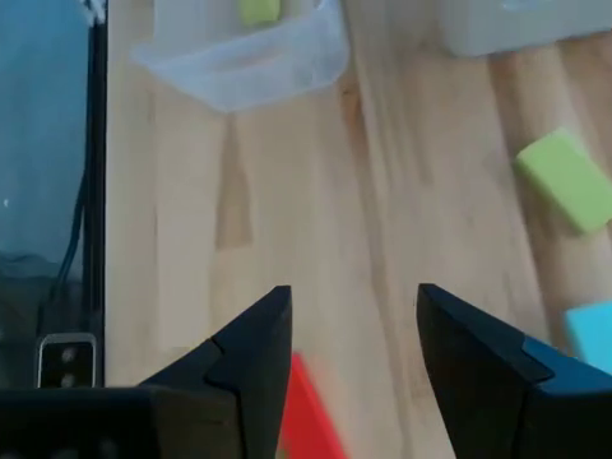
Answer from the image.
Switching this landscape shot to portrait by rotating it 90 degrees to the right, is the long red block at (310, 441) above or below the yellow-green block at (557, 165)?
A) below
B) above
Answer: B
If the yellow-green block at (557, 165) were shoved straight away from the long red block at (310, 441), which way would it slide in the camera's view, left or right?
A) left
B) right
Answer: B
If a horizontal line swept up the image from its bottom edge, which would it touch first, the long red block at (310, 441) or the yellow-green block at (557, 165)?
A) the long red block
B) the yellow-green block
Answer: A
